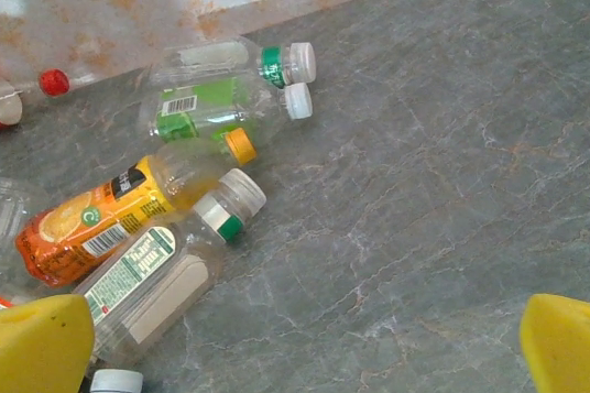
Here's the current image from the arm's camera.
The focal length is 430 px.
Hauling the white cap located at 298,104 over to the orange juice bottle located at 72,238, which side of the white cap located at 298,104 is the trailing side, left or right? Right
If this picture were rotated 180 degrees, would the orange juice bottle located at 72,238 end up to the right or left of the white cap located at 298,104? Right
